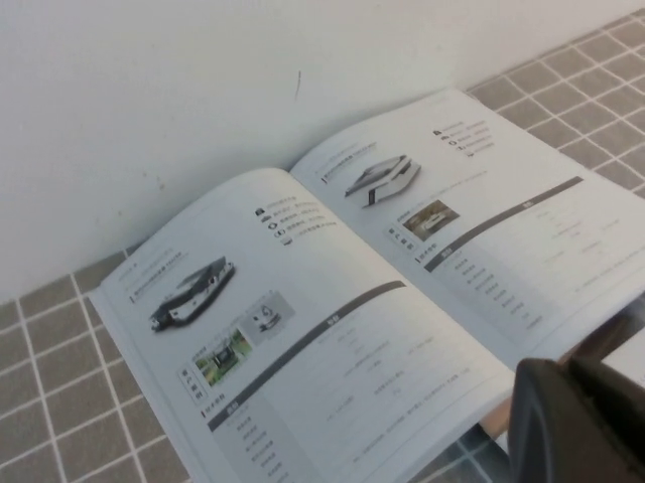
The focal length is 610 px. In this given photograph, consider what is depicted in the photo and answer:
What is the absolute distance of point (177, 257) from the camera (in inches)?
20.96

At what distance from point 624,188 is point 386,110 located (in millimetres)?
242

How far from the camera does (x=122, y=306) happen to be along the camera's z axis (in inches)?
20.82

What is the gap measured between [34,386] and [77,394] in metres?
0.04

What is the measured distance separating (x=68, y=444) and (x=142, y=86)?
0.899 ft

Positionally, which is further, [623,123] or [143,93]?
[623,123]

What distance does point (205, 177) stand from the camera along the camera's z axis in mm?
571

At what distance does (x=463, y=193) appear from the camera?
555mm

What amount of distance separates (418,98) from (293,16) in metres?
0.21

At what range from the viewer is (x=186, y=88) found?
49.1 cm

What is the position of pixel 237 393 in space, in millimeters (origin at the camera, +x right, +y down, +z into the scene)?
(-59, 105, 445)

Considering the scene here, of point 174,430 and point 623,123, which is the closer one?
point 174,430

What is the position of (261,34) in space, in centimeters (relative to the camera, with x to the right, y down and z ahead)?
(-4.6, -17.4, 49.3)

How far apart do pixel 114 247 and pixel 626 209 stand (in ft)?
1.52

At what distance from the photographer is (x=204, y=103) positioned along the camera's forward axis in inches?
20.08

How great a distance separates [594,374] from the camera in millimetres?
102

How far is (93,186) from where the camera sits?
510 millimetres

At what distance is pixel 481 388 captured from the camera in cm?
40.7

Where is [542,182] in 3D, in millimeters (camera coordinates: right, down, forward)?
(208, -63, 568)

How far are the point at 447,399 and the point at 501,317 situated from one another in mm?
91
